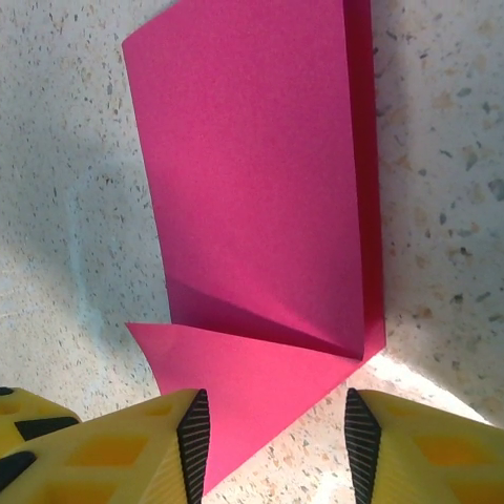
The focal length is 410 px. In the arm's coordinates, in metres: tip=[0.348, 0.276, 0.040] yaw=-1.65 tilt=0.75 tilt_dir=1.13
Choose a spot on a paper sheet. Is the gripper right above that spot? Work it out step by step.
Paper sheet: pixel (259, 210)
Spot straight below the gripper: (333, 371)
Gap right in the image ≈ -0.025 m
Gap up in the image ≈ 0.041 m
Image right, in the arm's axes = (cos(yaw), sin(yaw)) = (cos(-1.65), sin(-1.65)) = (-0.079, -0.997)
Image up, in the arm's axes = (-sin(yaw), cos(yaw)) = (0.997, -0.079)
Move = gap right × image right + gap up × image up = -0.025 × (-0.079, -0.997) + 0.041 × (0.997, -0.079) = (0.043, 0.022) m
New position = tip + move = (0.348, 0.276) + (0.043, 0.022) = (0.391, 0.298) m
Length of the move = √(0.043² + 0.022²) = 0.048 m
Lined up (within 0.02 m)? 0.048 ≥ 0.02, so no
